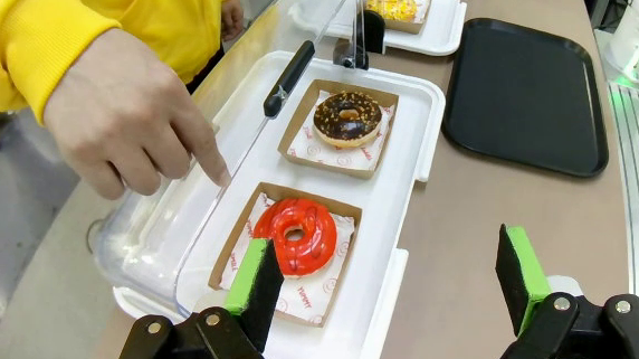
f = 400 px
**Question:** Could you tell me the width of the chocolate donut @ [347, 120]? [cm] Tell me briefly.
**Answer:** Roughly 9.3cm.

**Question:** Out of the red donut @ [303, 256] and the black tray, which one is the farther away? Tell me briefly.
**Answer:** Farther: the black tray

